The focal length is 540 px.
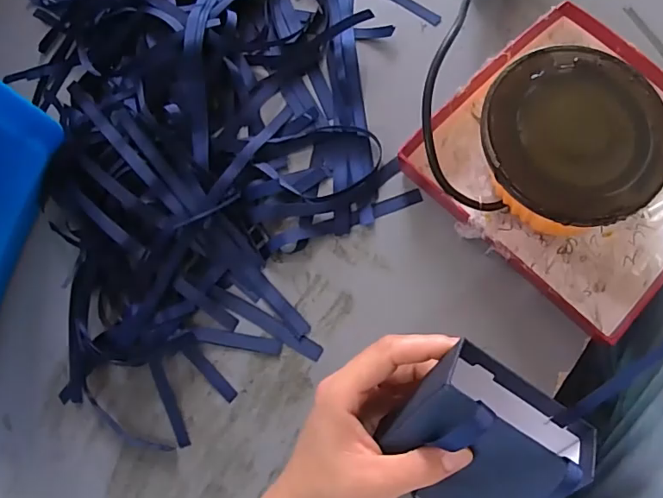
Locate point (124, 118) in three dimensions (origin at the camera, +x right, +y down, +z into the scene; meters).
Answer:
(-0.172, -0.106, 0.402)

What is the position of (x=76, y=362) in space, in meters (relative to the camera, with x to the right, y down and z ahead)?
(-0.211, 0.080, 0.390)

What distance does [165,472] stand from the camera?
14.21 inches

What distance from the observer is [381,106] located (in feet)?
1.27

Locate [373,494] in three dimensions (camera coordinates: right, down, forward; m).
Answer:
(0.016, 0.118, 0.241)

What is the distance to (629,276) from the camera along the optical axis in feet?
1.06

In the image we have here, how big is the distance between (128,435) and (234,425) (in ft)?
0.30

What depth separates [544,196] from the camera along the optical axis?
275 millimetres

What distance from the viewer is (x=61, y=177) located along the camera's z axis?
41.7 cm

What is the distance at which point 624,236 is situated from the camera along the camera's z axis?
33.0cm

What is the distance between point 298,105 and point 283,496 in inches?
10.68

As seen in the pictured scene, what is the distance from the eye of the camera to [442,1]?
0.41 metres

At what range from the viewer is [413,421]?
9.74 inches

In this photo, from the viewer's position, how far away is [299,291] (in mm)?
370

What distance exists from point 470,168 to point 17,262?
1.315ft
